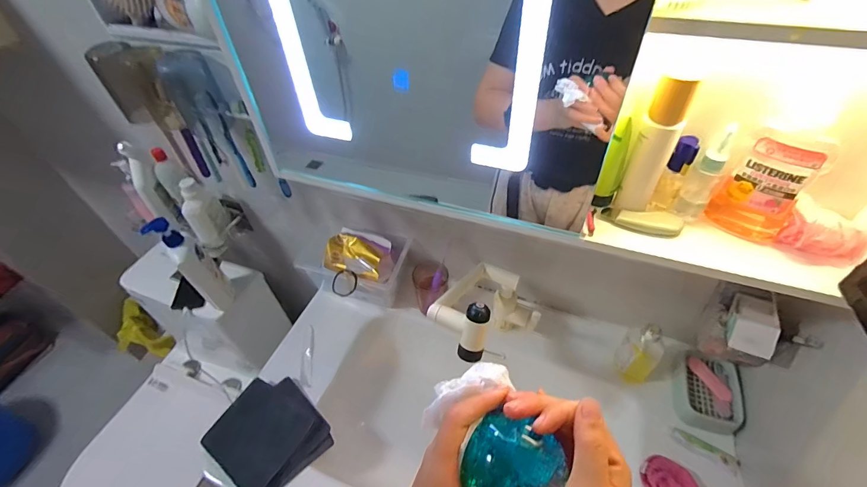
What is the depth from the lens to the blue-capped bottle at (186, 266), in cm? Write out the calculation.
Edges: (150, 220), (232, 304)
Real size parallel to the image plane ≈ 26.2 cm
Size in pixels = √((232 − 150)² + (304 − 220)²) = 117 px
Focal length ≈ 390 px
Distance from the camera = focal length × real size / size in pixels = 390 × 26.2 / 117 = 87.3 cm
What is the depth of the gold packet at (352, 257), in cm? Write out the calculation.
Edges: (325, 247), (381, 260)
Real size parallel to the image plane ≈ 11.2 cm
Size in pixels = √((381 − 325)² + (260 − 247)²) = 57 px
Distance from the camera = focal length × real size / size in pixels = 390 × 11.2 / 57 = 76.6 cm
